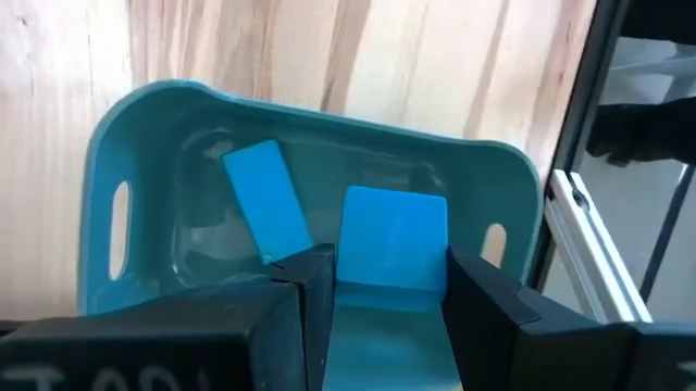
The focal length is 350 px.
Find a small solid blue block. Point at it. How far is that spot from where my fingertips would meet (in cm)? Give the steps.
Where the fingertips would meet: pixel (384, 260), depth ≈ 11.0 cm
Small solid blue block: pixel (393, 244), depth ≈ 9.4 cm
Ahead = object depth - fingertip depth = 9.4 - 11.0 = -1.6 cm
Right of the fingertips ≈ 0.1 cm
Down from the fingertips ≈ -0.7 cm
Straight-line distance = √(ahead² + right² + down²) = √((-1.6)² + 0.1² + (-0.7)²) = 1.7 cm
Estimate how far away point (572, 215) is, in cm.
19.6
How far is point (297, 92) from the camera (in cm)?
16.2
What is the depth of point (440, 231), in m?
0.10
